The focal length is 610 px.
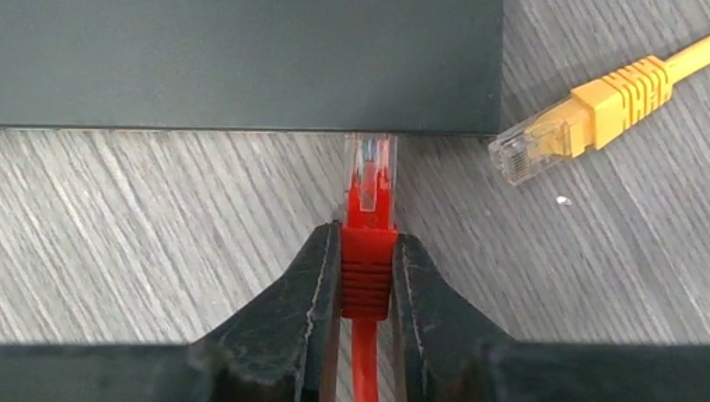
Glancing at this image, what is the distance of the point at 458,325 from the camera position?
0.087 m

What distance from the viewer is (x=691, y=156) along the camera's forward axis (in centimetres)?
14.2

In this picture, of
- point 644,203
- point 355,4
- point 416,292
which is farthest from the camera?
point 644,203

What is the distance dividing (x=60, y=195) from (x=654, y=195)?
0.152 meters

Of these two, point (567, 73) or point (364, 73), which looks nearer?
point (364, 73)

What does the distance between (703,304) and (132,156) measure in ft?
0.488

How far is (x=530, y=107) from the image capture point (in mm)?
146

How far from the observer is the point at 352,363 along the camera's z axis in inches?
5.51

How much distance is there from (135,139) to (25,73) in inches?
1.23

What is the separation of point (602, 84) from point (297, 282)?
3.17 inches

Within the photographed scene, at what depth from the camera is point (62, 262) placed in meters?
0.166

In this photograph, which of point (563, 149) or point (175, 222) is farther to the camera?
point (175, 222)

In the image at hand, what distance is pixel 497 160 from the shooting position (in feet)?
0.447

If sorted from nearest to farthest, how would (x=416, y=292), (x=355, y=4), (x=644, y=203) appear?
(x=416, y=292), (x=355, y=4), (x=644, y=203)

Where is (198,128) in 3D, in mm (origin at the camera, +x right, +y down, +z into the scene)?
(-34, -16, 133)

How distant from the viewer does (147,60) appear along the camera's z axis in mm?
132

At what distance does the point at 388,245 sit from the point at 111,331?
85 millimetres

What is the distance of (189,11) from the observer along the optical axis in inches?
5.06

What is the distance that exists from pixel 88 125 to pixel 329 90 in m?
0.056

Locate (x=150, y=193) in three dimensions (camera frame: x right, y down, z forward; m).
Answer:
(-0.053, -0.002, 0.161)

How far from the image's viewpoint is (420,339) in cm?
8.2

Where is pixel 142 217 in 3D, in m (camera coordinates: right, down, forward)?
(-0.056, 0.004, 0.162)

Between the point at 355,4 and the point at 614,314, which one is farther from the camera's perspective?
the point at 614,314
